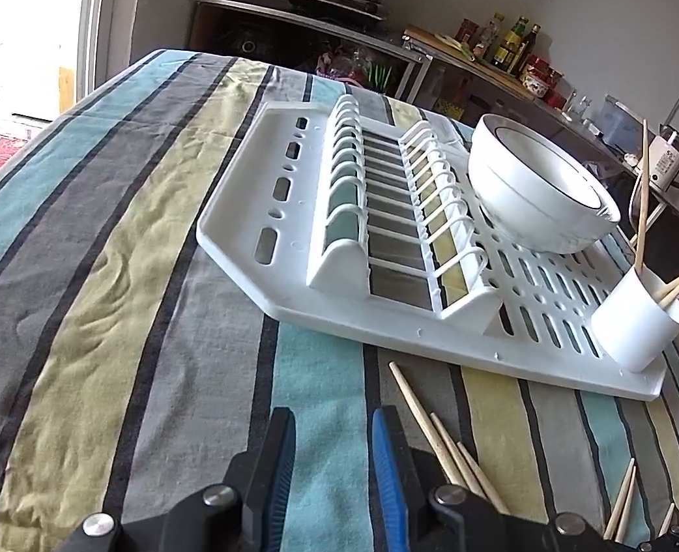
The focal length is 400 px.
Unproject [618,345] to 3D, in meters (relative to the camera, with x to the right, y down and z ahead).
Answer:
(0.218, 0.048, 0.254)

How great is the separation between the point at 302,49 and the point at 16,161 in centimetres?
120.0

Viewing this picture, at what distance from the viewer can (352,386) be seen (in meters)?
0.183

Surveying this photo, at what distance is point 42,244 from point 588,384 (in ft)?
1.133

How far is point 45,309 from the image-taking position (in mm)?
154

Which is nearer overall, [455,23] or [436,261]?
[436,261]

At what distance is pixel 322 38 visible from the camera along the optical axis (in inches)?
46.05

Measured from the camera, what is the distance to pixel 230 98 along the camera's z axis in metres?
0.375

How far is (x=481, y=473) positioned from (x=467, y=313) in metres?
0.088

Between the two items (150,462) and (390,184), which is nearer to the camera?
(150,462)

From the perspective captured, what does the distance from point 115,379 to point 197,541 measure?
0.359ft

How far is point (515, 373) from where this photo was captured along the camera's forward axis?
21.0cm

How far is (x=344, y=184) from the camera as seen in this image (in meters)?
0.246

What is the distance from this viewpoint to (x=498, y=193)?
299mm

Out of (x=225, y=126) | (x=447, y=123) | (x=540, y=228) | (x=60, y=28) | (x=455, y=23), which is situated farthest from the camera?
(x=455, y=23)

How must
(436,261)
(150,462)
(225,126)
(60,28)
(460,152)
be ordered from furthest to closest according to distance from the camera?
(60,28) > (460,152) > (225,126) > (436,261) > (150,462)

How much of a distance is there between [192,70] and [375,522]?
0.475 m

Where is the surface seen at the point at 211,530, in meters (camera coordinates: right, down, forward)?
(-0.025, 0.050, 0.065)

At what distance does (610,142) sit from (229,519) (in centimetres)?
170.2

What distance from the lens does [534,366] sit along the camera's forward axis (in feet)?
0.710

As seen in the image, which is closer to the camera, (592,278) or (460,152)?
(592,278)

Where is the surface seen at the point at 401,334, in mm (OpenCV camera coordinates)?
(31, 29, 198)

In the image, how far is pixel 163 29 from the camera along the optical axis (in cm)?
93.4
